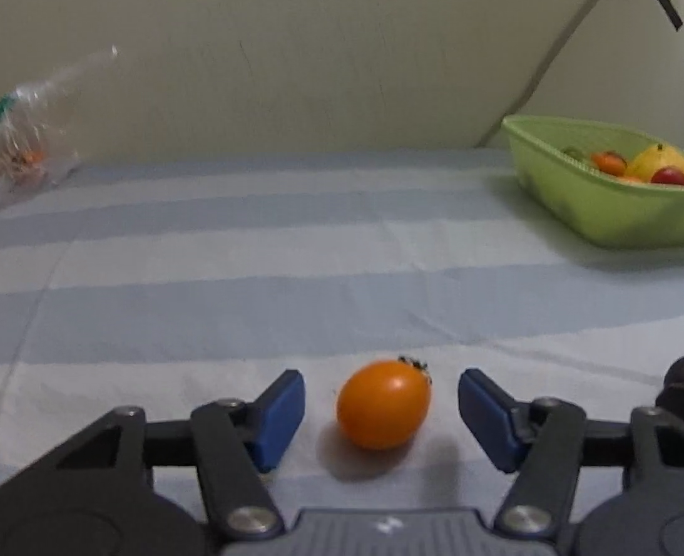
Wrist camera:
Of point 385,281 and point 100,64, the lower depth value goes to point 385,281.
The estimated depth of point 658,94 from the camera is 471 mm.
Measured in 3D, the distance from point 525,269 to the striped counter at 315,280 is 121 mm.
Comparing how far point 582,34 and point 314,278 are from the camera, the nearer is point 314,278.
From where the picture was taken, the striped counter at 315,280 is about 247 mm away.
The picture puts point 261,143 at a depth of 450 mm.
